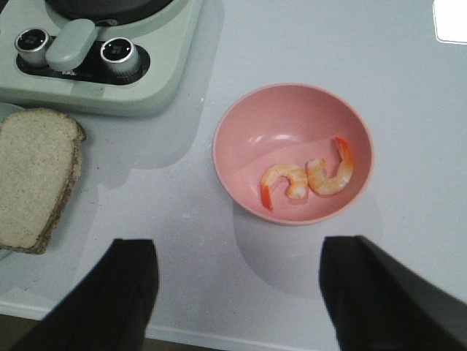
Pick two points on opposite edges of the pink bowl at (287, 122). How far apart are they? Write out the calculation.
True size ~ 13.3 cm
Opposite edges: (222, 118), (363, 189)
Size in the image = sqrt((363 - 222)**2 + (189 - 118)**2) = 158 px
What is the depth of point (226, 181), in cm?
31.1
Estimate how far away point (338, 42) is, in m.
0.428
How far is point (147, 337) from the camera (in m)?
0.301
